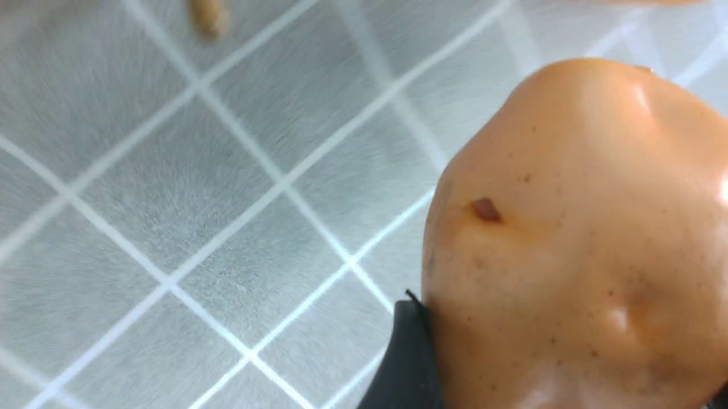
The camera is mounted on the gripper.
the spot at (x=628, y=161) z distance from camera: 3.1 inches
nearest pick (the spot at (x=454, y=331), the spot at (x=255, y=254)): The spot at (x=454, y=331)
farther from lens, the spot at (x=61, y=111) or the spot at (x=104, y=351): The spot at (x=104, y=351)
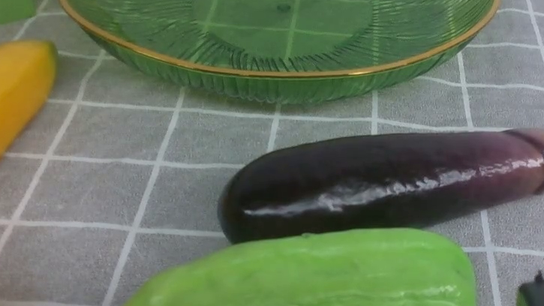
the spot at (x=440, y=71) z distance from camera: 14.3 inches
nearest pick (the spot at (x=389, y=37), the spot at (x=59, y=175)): The spot at (x=59, y=175)
